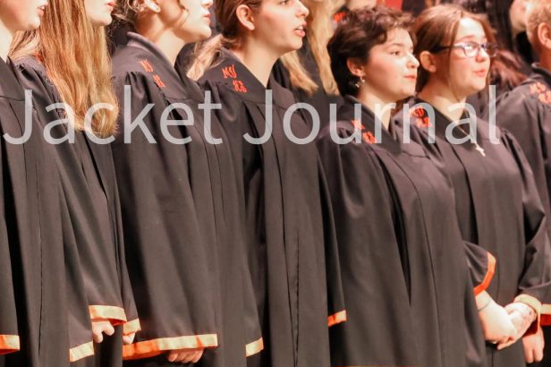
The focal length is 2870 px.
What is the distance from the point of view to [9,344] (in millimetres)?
6437

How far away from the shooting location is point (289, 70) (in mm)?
9333

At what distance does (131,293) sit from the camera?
746 centimetres

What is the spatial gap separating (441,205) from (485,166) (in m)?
0.49

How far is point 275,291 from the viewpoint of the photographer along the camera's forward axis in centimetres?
836

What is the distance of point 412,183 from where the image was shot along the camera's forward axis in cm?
912

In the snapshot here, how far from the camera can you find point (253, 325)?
8208 mm

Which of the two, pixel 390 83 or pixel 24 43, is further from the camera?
pixel 390 83

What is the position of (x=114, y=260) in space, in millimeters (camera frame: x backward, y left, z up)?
(-7336, 412, -195)

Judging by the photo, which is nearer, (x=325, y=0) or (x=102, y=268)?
(x=102, y=268)

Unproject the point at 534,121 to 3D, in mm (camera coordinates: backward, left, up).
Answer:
(-10231, -920, 221)

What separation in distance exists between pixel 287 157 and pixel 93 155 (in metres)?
1.18

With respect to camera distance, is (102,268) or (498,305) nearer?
(102,268)

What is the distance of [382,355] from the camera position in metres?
8.76

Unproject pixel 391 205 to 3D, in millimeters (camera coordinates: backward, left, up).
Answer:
(-9085, -366, -69)

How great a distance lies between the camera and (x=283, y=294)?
8380mm

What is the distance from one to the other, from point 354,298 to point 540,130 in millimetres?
1685

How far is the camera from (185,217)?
7.70 m

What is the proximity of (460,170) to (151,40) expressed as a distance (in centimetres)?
170

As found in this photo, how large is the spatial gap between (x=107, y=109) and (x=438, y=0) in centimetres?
403

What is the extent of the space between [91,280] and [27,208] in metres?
0.47
